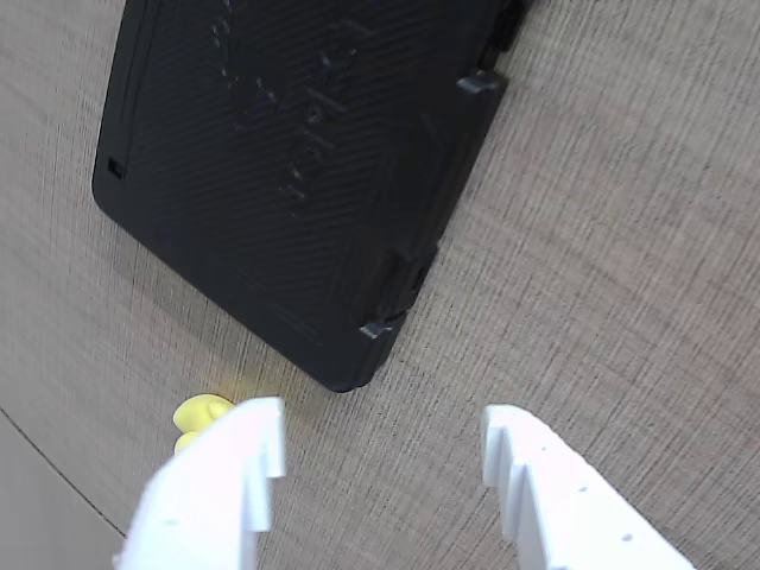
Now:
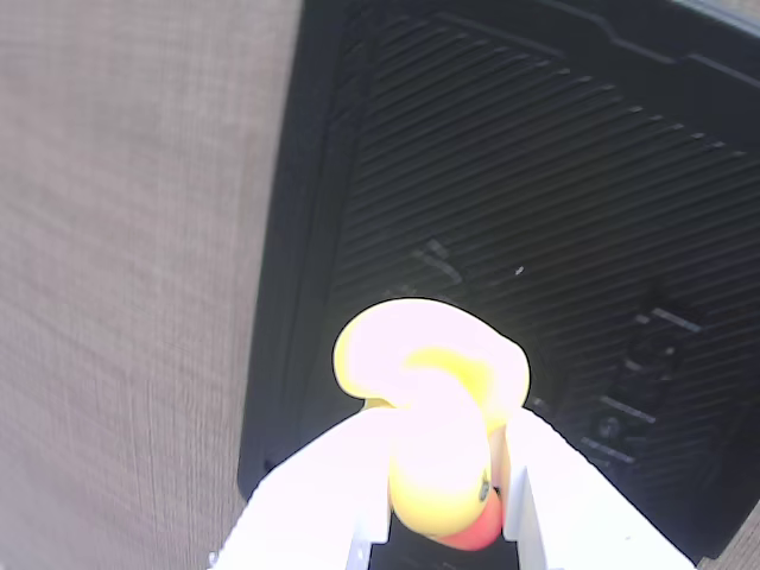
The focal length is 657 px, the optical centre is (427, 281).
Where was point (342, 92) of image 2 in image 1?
out of view
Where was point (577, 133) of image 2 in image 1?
out of view
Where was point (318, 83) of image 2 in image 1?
out of view
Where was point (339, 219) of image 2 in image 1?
out of view
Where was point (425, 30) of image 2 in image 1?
out of view
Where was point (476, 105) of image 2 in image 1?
out of view
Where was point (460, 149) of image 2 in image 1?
out of view
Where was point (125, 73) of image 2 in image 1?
out of view
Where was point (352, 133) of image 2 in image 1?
out of view
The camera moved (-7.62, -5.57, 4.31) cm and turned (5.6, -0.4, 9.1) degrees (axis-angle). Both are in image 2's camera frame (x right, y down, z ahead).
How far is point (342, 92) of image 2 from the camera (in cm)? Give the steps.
In image 1: out of view, so can't triangulate
Depth: about 13.1 cm
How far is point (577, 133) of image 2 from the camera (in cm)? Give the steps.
In image 1: out of view, so can't triangulate
Depth: about 11.8 cm
